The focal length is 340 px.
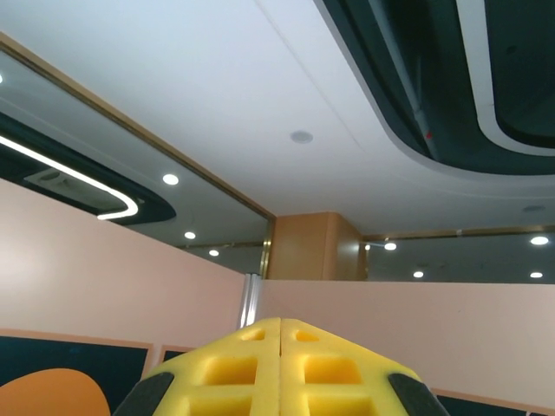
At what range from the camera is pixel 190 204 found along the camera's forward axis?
349.2 cm

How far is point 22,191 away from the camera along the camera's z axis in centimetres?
50.9

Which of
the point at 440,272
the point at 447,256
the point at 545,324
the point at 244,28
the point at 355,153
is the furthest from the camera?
the point at 440,272

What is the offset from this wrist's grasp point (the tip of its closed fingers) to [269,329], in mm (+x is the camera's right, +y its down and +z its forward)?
(-3, -5, -11)

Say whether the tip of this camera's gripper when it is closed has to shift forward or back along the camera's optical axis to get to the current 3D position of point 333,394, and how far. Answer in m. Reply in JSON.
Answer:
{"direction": "back", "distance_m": 0.036}

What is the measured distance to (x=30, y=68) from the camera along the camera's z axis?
6.196ft

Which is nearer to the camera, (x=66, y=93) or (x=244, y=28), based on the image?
(x=244, y=28)

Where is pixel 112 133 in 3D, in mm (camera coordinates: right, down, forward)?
(-1176, -553, 2452)

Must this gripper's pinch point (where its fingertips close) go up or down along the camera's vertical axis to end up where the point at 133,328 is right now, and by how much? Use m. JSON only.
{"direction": "down", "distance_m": 0.187}

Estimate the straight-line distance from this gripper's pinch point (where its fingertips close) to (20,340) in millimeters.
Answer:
562

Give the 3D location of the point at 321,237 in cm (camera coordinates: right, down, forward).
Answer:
(41.5, 25.6, 314.2)

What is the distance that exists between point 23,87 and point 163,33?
118.6cm

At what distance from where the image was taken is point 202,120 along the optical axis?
2.16m

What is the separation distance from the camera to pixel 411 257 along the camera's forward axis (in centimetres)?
375.0

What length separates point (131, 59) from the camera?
174.1 cm

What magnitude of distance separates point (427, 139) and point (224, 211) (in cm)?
206.6

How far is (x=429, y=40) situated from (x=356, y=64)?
765 mm

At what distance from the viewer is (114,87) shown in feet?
6.51

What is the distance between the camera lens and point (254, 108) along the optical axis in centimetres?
198.2

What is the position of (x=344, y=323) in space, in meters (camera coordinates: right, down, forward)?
(0.154, 0.254, 0.765)

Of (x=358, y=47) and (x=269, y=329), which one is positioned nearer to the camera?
(x=269, y=329)

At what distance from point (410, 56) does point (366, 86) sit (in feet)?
1.65

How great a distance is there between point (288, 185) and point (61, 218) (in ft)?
7.73

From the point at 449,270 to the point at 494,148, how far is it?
199.1cm

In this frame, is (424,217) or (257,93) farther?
(424,217)

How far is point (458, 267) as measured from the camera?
12.405 ft

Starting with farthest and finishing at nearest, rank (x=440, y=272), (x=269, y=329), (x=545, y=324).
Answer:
(x=440, y=272)
(x=545, y=324)
(x=269, y=329)
